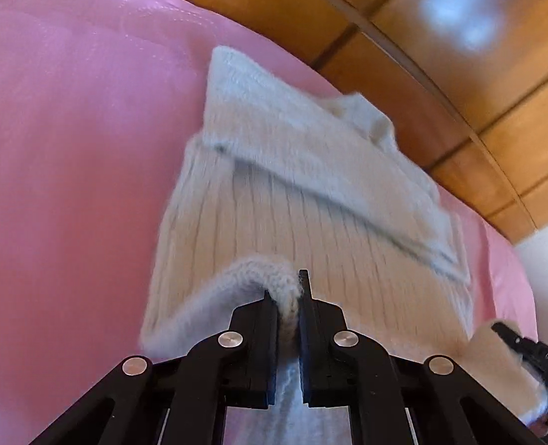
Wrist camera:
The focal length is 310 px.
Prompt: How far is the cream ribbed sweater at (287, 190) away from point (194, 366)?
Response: Close to 20.7 cm.

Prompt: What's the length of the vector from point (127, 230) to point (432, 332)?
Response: ~32.8 cm

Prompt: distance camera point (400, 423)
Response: It's about 5.2 cm away.

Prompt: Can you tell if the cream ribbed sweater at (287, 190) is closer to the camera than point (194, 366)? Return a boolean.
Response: false

